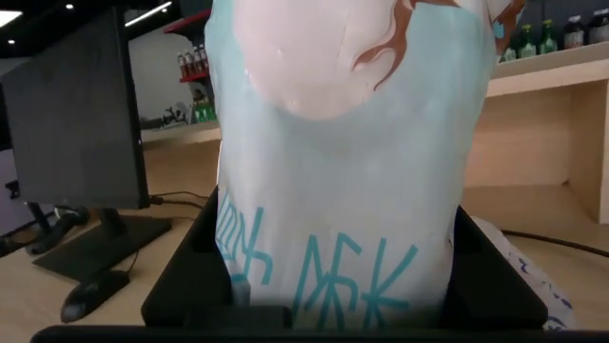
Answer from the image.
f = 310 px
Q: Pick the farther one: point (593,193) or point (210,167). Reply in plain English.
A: Between point (593,193) and point (210,167), the object deeper in the scene is point (210,167).
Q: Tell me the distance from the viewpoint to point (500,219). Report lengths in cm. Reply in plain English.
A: Seen from the camera, point (500,219) lies at a depth of 43.1 centimeters.
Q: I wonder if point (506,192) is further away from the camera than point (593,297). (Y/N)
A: Y
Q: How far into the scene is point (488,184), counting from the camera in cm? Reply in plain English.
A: Along the camera's viewing axis, point (488,184) is 49.0 centimeters out.
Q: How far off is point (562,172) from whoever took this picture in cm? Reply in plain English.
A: The range from the camera to point (562,172) is 44.0 centimeters.
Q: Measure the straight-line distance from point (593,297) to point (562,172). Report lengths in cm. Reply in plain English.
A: The vector from point (593,297) to point (562,172) has a length of 20.5 centimeters.
